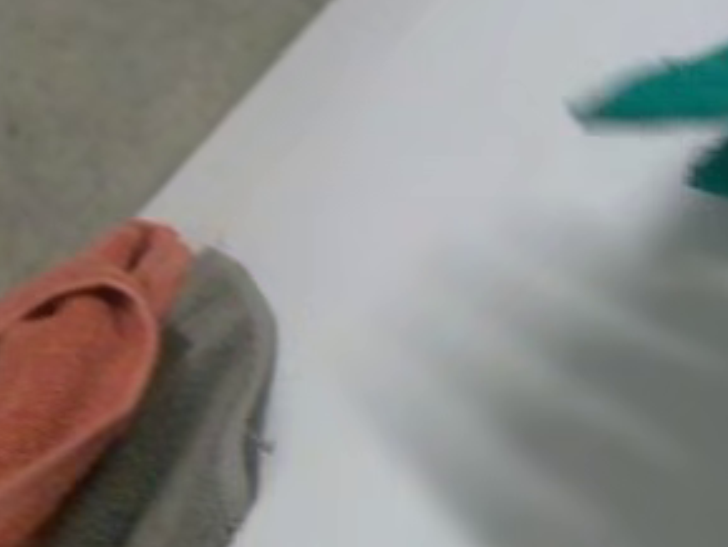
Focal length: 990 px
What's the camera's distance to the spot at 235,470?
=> About 331 millimeters
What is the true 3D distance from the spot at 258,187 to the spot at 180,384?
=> About 175 millimeters
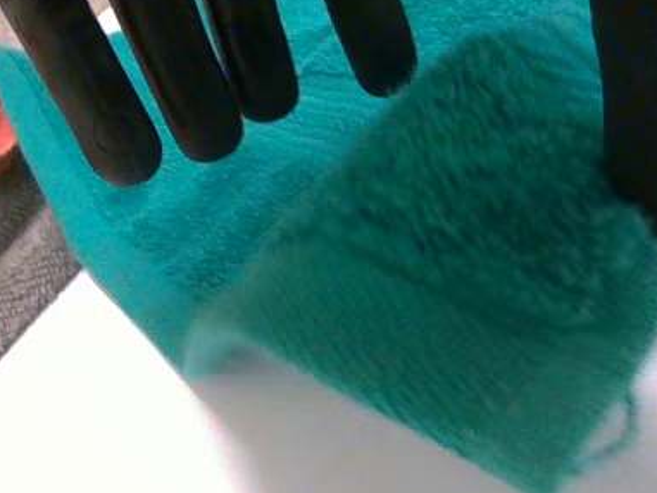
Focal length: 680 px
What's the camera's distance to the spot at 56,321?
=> About 229 millimeters
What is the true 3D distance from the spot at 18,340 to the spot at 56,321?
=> About 17 millimeters
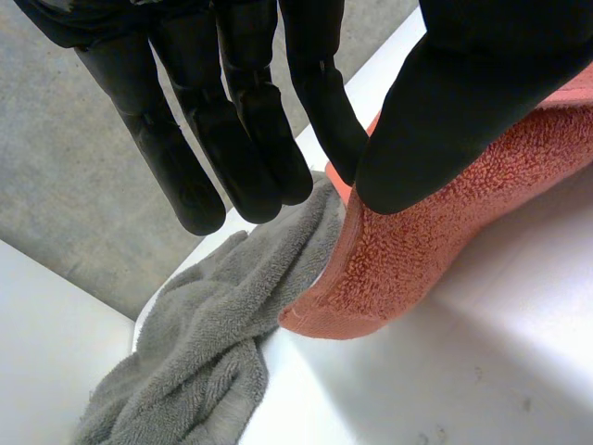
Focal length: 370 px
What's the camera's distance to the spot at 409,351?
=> About 209 millimeters
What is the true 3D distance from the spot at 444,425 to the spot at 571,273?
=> About 96 millimeters
